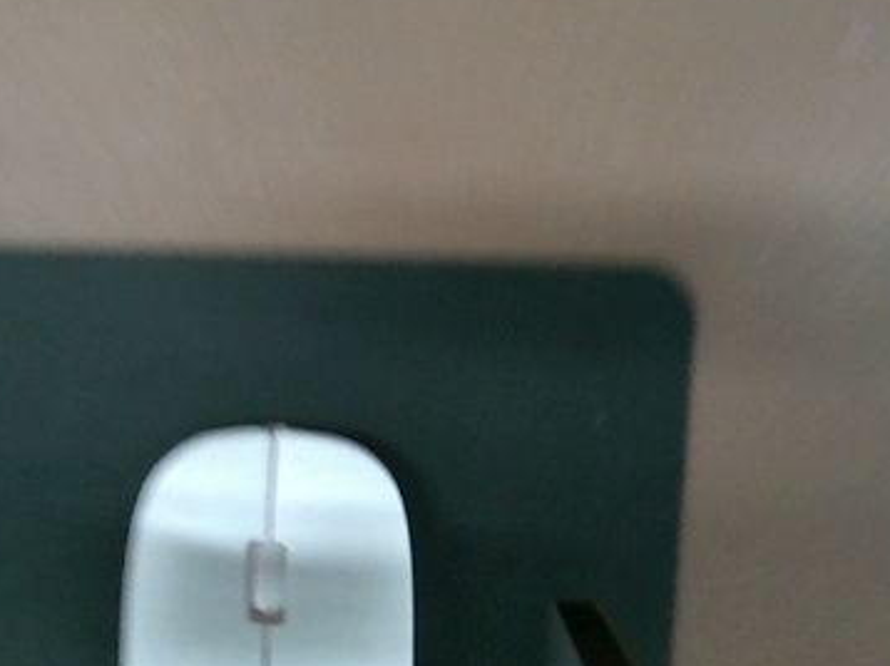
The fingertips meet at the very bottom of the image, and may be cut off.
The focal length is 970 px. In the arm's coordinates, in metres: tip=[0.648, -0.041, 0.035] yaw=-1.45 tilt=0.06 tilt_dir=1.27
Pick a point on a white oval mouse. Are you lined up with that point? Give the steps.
White oval mouse: pixel (264, 629)
Spot straight below the gripper: (280, 602)
Error right in the picture ≈ -0.003 m
Error up in the picture ≈ -0.005 m
Picture right, in the arm's axes = (cos(yaw), sin(yaw)) = (cos(-1.45), sin(-1.45)) = (0.121, -0.993)
Picture up, in the arm's axes = (-sin(yaw), cos(yaw)) = (0.993, 0.121)
Move = error right × picture right + error up × picture up = -0.003 × (0.121, -0.993) + (-0.005) × (0.993, 0.121) = (-0.005, 0.002) m
Goal = tip + move = (0.648, -0.041) + (-0.005, 0.002) = (0.643, -0.039) m
Length of the move = √((-0.005)² + 0.002²) = 0.005 m
Lined up (within 0.02 m)? 0.005 < 0.02, so yes
